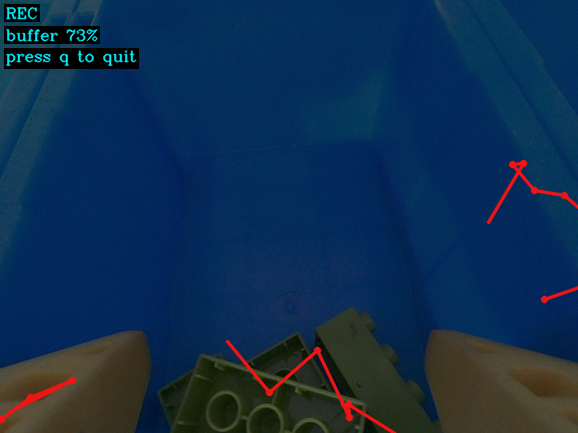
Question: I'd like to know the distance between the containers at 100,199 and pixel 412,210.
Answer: 13.9cm

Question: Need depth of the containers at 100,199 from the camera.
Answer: 13.1cm

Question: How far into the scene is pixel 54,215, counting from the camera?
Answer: 10.5cm

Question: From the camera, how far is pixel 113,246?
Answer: 13.8cm

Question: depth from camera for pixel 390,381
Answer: 13.6cm

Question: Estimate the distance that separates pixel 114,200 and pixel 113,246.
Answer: 1.9cm

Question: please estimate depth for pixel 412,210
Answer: 17.4cm

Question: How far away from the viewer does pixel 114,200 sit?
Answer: 14.2cm

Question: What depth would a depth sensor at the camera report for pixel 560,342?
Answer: 8.2cm

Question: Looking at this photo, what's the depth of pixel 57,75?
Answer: 12.2cm

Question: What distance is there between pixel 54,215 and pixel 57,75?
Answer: 5.3cm

